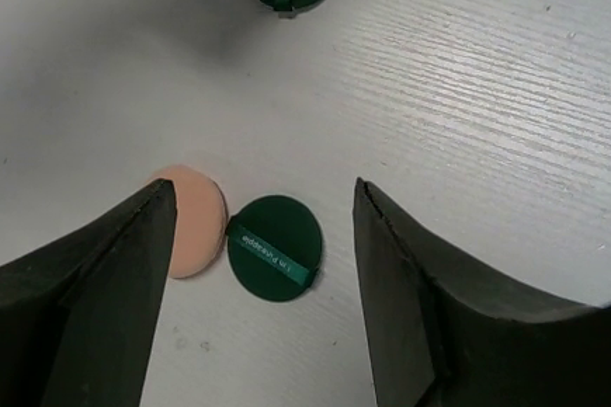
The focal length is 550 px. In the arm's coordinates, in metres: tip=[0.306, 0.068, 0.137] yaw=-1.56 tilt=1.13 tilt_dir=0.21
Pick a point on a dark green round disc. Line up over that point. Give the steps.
Dark green round disc: pixel (276, 243)
Spot straight below the gripper: (376, 216)
Gap right in the picture ≈ -0.050 m
Gap up in the picture ≈ -0.012 m
Picture right, in the arm's axes = (cos(yaw), sin(yaw)) = (cos(-1.56), sin(-1.56)) = (0.011, -1.000)
Picture up, in the arm's axes = (-sin(yaw), cos(yaw)) = (1.000, 0.011)
Move = gap right × picture right + gap up × picture up = -0.050 × (0.011, -1.000) + (-0.012) × (1.000, 0.011) = (-0.013, 0.050) m
New position = tip + move = (0.306, 0.068) + (-0.013, 0.050) = (0.293, 0.118) m
Distance to move = √((-0.013)² + 0.050²) = 0.052 m
Lined up before the move (within 0.02 m)? 0.052 ≥ 0.02, so no
